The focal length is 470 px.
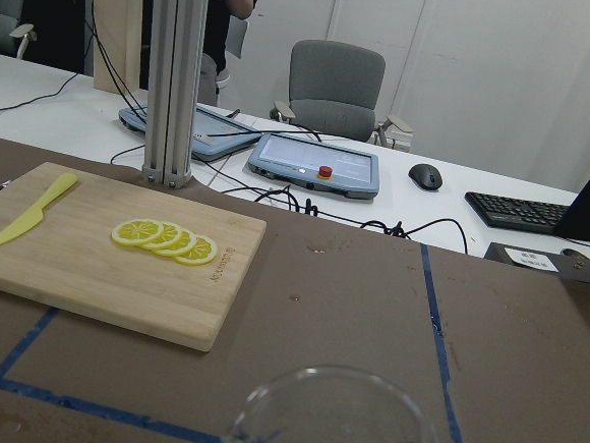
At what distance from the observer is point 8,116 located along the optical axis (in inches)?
40.86

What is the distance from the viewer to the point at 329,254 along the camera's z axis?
2.113 ft

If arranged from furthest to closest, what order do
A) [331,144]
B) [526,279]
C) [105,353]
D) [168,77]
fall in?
[331,144]
[526,279]
[168,77]
[105,353]

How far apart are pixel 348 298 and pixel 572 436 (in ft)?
0.845

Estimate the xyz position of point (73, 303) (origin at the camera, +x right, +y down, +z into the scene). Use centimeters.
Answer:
(-21.5, 8.0, 45.5)

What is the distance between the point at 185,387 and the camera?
0.417 m

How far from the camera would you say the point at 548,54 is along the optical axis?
7.543ft

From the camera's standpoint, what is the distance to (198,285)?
50.7 centimetres

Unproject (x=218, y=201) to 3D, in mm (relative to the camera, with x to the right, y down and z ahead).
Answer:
(-113, -30, 686)

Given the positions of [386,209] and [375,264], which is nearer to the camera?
[375,264]

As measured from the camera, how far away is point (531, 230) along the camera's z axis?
3.493 feet

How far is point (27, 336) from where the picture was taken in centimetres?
42.6

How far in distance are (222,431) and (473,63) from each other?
94.26 inches

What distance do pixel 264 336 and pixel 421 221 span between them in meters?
0.612

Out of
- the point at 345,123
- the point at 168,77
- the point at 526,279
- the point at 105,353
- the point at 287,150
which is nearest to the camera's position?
the point at 105,353

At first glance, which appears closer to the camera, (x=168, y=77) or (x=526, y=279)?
(x=168, y=77)

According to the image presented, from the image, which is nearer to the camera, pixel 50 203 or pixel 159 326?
pixel 159 326

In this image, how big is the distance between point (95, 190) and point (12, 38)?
2041 mm

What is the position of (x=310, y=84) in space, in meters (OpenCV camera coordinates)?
(0.068, -0.596, 2.029)

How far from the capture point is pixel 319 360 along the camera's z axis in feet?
1.567

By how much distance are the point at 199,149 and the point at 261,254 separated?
492 mm

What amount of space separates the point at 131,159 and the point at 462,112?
6.527ft

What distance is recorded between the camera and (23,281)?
0.459m
